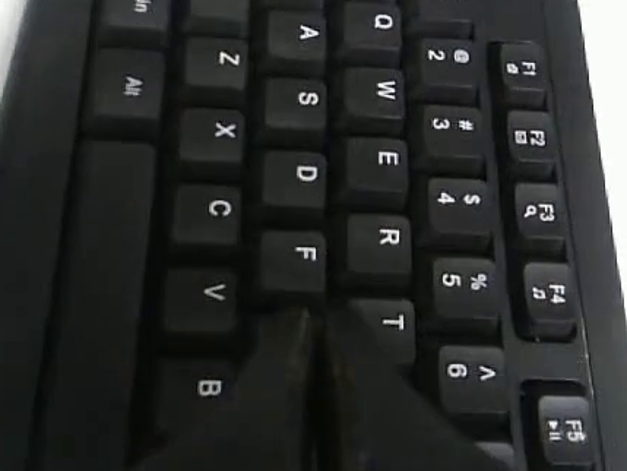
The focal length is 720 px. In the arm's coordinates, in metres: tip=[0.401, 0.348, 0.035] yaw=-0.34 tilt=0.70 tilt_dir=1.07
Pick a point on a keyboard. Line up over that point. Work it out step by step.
Keyboard: pixel (281, 100)
Going straight down, the gripper lands at: (293, 404)
Offset right in the image ~ -0.004 m
Offset up in the image ~ 0.069 m
Image right, in the arm's axes = (cos(yaw), sin(yaw)) = (cos(-0.34), sin(-0.34)) = (0.943, -0.333)
Image up, in the arm's axes = (-sin(yaw), cos(yaw)) = (0.333, 0.943)
Move = offset right * image right + offset up * image up = -0.004 * (0.943, -0.333) + 0.069 * (0.333, 0.943) = (0.019, 0.066) m
New position = tip + move = (0.401, 0.348) + (0.019, 0.066) = (0.420, 0.414) m
Length of the move = sqrt(0.019**2 + 0.066**2) = 0.069 m
Already lined up (within 0.02 m)? 0.069 >= 0.02, so no
